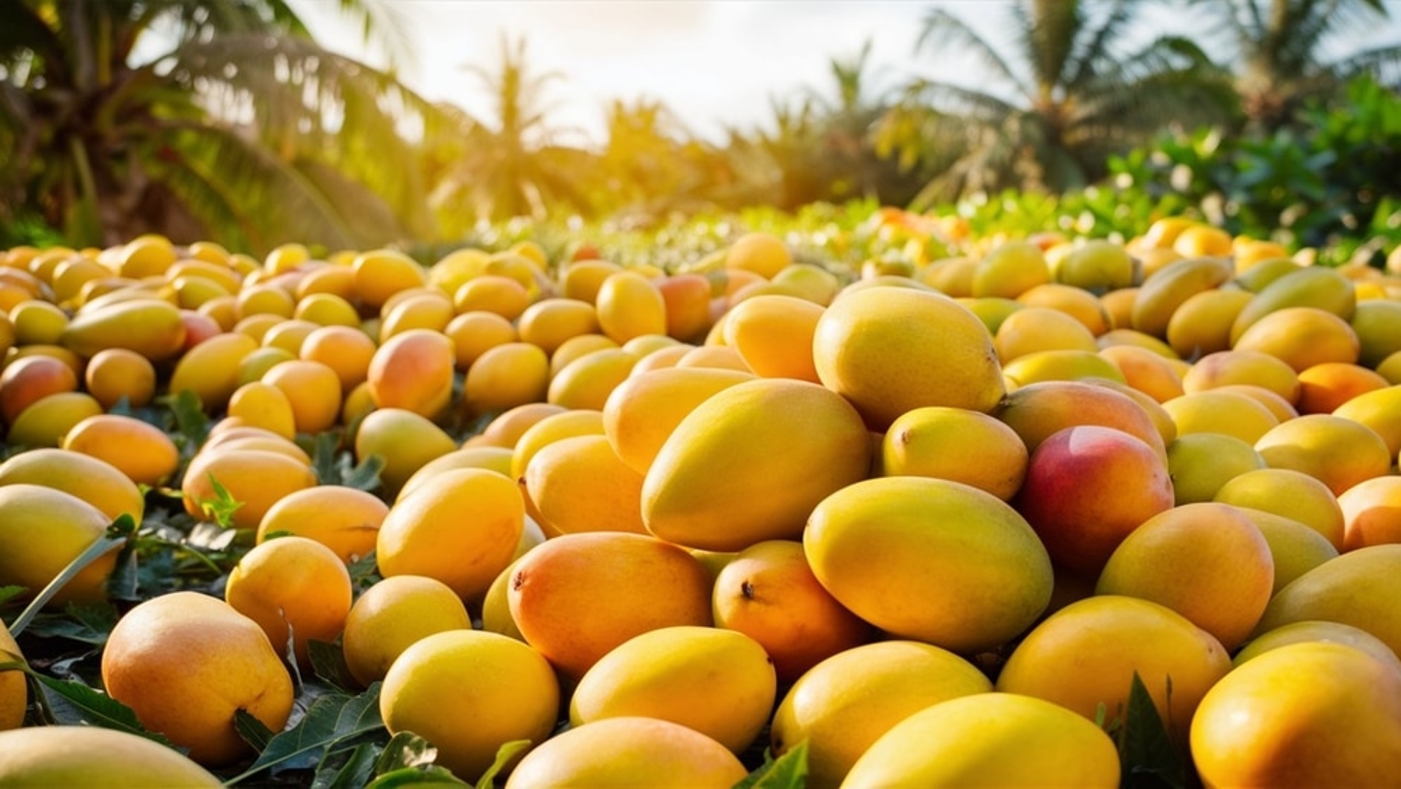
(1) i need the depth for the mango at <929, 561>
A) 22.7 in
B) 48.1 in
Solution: A)
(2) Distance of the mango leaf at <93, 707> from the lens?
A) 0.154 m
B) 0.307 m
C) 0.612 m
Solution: C)
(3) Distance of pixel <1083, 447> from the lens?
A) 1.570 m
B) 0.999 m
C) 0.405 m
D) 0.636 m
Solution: D)
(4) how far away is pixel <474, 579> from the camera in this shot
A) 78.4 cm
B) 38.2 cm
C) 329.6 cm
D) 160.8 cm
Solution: A)
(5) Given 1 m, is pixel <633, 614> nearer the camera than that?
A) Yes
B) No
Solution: A)
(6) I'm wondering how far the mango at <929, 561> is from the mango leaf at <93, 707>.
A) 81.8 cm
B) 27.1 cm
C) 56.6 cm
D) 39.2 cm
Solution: D)
